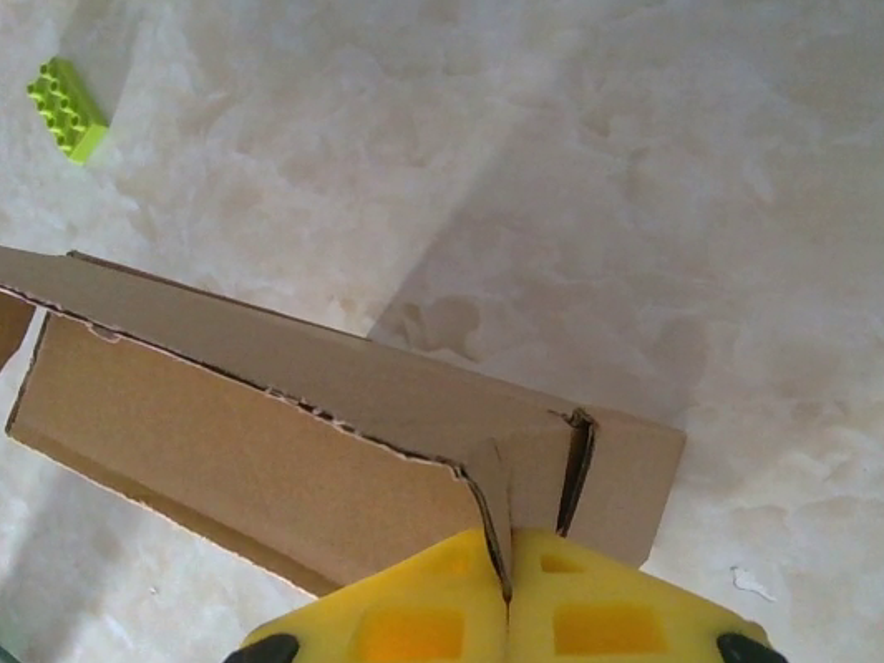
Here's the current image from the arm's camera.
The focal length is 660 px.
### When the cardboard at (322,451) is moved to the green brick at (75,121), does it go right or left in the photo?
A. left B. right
A

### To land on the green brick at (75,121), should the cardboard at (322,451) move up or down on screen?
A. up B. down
A

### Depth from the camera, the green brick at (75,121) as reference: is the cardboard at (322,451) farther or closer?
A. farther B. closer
B

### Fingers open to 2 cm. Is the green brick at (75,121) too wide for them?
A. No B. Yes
B

